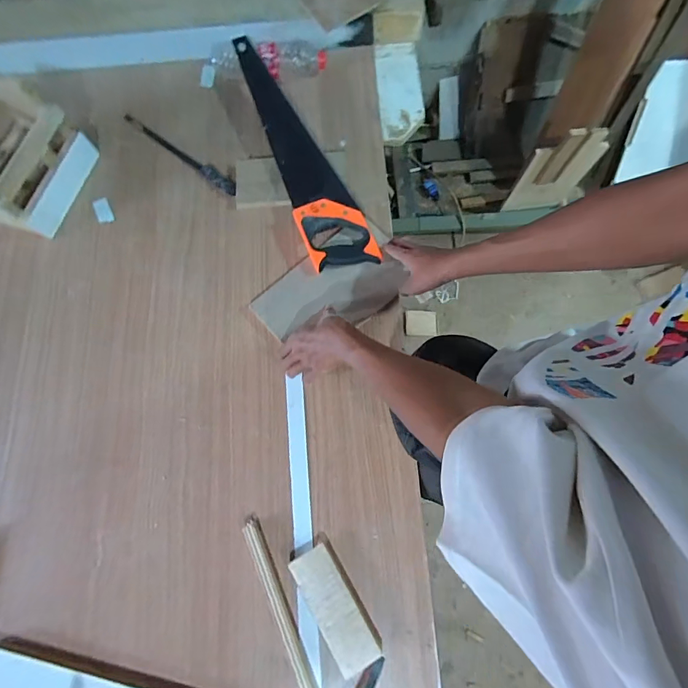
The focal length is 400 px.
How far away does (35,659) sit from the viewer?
1.832 feet

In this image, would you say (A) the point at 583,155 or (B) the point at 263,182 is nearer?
(B) the point at 263,182

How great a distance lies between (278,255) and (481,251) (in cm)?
36.4

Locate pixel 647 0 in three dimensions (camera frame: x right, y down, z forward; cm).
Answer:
(84.1, -95.0, 111.9)

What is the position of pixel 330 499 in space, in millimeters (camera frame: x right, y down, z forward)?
(-21, 237, 615)

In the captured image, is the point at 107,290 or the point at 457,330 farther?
the point at 457,330

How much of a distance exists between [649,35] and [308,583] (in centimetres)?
169.2

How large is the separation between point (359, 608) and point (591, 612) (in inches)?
20.74

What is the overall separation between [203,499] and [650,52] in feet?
5.63

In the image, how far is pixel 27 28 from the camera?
801mm

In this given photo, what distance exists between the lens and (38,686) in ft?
1.78

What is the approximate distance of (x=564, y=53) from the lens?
137.7 centimetres

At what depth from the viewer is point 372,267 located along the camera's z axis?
0.69 meters

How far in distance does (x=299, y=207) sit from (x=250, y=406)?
34.8 centimetres

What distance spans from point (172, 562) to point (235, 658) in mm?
158

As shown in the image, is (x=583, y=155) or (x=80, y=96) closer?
(x=80, y=96)

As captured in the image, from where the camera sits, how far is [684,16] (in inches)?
46.11

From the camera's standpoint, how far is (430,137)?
159.7 cm

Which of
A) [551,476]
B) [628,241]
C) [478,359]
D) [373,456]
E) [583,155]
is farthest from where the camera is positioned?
[583,155]

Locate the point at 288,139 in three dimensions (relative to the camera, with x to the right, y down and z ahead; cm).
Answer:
(-10.3, -37.9, 74.6)

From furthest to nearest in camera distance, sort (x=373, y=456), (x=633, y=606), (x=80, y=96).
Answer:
(x=80, y=96)
(x=373, y=456)
(x=633, y=606)

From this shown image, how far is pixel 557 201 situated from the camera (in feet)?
4.81

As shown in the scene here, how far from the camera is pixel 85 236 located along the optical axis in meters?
0.73
